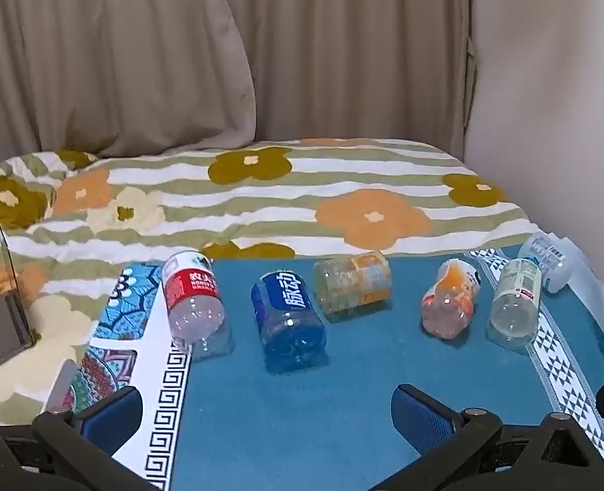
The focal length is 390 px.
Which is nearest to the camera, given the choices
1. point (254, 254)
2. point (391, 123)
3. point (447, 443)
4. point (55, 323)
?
point (447, 443)

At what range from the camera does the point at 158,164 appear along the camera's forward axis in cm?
124.2

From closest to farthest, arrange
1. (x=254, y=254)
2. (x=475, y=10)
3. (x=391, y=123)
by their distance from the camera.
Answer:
(x=254, y=254) → (x=475, y=10) → (x=391, y=123)

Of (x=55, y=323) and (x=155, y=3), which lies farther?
(x=155, y=3)

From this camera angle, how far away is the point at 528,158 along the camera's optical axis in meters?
1.135

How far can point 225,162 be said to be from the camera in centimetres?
123.0

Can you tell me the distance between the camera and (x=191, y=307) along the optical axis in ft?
1.245

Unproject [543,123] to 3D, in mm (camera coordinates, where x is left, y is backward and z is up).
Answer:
(-773, -1022, 415)

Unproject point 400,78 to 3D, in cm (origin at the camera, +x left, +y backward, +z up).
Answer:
(-41.0, -145.9, 69.1)

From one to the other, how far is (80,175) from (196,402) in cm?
121.5

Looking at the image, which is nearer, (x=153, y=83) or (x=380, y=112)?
(x=153, y=83)

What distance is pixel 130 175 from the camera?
1186 millimetres

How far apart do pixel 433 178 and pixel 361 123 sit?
0.494 meters

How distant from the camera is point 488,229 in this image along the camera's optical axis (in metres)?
0.912

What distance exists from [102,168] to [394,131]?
116.5 cm

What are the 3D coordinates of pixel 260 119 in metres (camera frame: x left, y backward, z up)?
(0.156, -1.497, 0.509)

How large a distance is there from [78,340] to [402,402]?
70.6cm

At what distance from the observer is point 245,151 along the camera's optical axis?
1.291 meters

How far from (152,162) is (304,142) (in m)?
0.551

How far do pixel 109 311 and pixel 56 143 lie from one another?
51.81 inches

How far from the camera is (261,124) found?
150.9 cm

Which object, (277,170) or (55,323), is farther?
(277,170)

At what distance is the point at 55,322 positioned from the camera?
680mm
